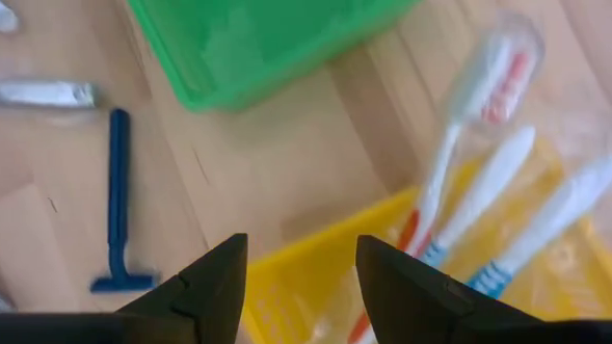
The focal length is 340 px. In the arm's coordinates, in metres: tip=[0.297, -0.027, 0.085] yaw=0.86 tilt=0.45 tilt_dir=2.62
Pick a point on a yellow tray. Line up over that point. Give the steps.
Yellow tray: pixel (311, 302)
Going straight down, the gripper lands at: (309, 233)
Gap right in the picture ≈ 0.001 m
Gap up in the picture ≈ -0.038 m
Picture right, in the arm's axes = (cos(yaw), sin(yaw)) = (cos(0.86), sin(0.86)) = (0.652, 0.758)
Picture up, in the arm's axes = (-sin(yaw), cos(yaw)) = (-0.758, 0.652)
Move = gap right * picture right + gap up * picture up = 0.001 * (0.652, 0.758) + (-0.038) * (-0.758, 0.652) = (0.029, -0.024) m
Goal = tip + move = (0.297, -0.027) + (0.029, -0.024) = (0.326, -0.051) m
Length of the move = sqrt(0.029^2 + (-0.024)^2) = 0.038 m
Lined up already (within 0.02 m)? 0.038 >= 0.02, so no
